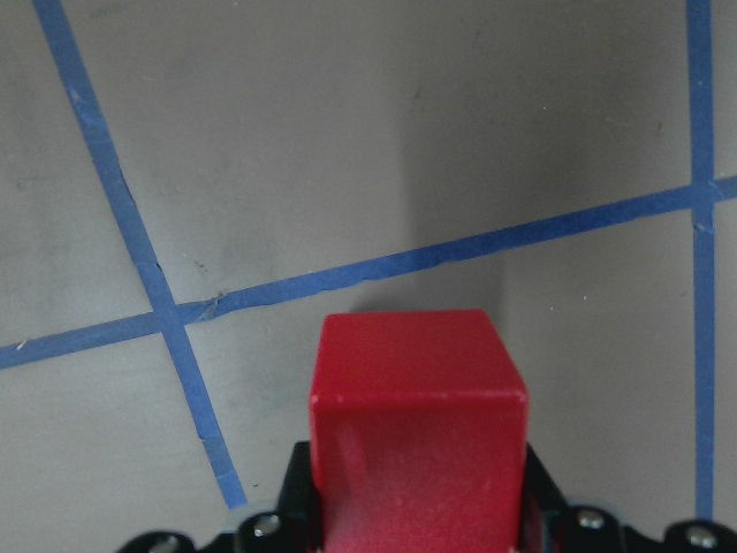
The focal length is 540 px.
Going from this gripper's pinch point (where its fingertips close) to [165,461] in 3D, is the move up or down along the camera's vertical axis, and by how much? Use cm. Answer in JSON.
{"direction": "down", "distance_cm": 3.0}

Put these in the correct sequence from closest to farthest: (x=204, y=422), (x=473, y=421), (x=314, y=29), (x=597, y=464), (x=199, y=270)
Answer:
(x=473, y=421) < (x=314, y=29) < (x=199, y=270) < (x=204, y=422) < (x=597, y=464)

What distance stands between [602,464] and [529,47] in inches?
8.04

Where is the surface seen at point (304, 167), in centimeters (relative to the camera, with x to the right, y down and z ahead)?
(-2.7, -4.4, 21.5)

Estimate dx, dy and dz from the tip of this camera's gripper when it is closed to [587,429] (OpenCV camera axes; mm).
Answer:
(96, 18, 105)

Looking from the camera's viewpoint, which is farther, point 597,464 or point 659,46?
point 597,464

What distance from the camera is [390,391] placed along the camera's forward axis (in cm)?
12.0

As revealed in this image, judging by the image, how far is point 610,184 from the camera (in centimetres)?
22.5

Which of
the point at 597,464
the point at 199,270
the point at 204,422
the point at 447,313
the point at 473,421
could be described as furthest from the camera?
the point at 597,464

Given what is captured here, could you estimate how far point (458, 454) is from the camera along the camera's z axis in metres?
0.12

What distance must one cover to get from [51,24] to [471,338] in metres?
0.18

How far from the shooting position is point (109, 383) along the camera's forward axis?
0.785ft

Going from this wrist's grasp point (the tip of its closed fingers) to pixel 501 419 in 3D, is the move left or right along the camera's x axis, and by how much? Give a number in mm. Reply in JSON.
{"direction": "right", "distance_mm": 17}

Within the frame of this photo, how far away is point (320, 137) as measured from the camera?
211 millimetres

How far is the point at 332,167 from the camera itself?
0.707 feet

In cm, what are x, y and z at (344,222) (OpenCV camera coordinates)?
(-1.1, -2.2, 22.3)

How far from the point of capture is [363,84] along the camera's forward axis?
0.21 metres

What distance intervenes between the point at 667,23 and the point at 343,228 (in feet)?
0.49

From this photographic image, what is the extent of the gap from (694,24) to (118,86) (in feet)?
0.73

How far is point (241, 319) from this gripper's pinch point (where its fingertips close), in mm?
108

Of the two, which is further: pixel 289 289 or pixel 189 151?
pixel 289 289

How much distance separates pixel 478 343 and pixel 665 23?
0.518 feet

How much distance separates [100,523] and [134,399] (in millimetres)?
74

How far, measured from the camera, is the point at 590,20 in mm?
204

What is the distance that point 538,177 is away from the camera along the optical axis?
8.76 inches

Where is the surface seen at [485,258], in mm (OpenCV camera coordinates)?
(50, -8, 232)
